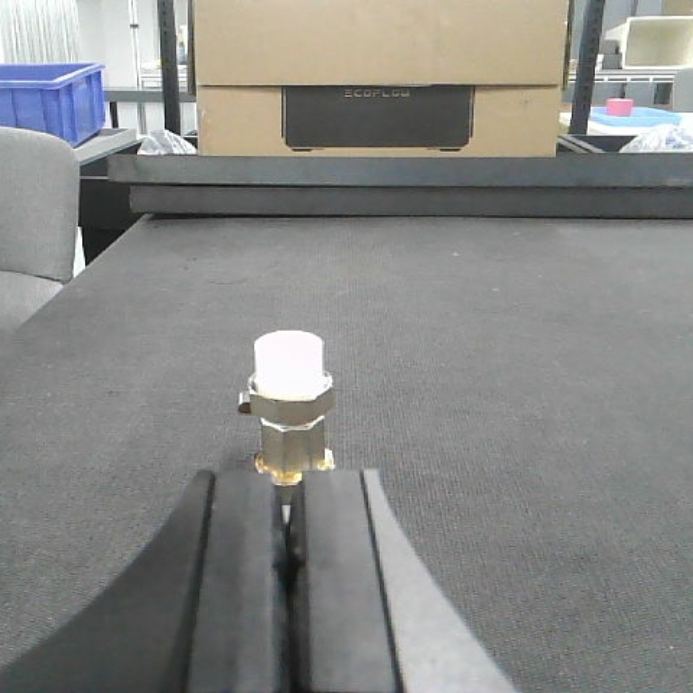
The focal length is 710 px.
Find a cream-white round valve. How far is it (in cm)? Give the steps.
Pixel: (288, 354)
Endpoints: (254, 365), (322, 365)
Span in the image = 322 - 254 = 68 px
True span ≈ 3.1 cm
Depth = focal length × true span / span in the image = 710 × 3.1 / 68 = 32.4 cm
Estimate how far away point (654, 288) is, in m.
0.669
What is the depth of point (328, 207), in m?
0.954
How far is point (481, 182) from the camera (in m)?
0.928
